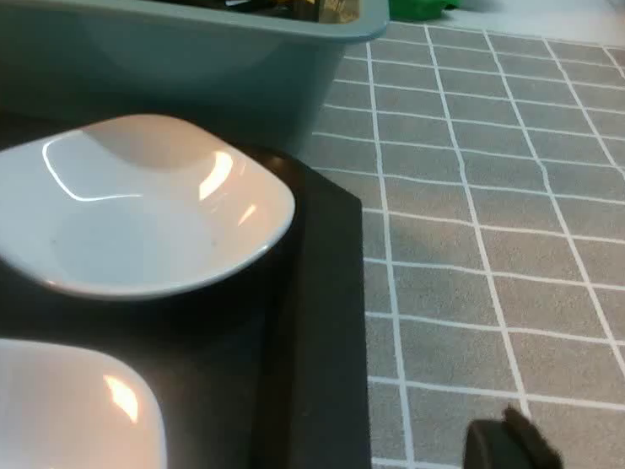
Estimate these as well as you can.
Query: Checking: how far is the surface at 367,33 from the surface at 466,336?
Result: 15 cm
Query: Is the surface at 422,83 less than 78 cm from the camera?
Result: Yes
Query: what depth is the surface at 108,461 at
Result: 23 cm
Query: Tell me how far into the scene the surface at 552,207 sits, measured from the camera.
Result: 45 cm
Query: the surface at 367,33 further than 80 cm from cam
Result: No
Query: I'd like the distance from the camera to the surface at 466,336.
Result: 35 cm
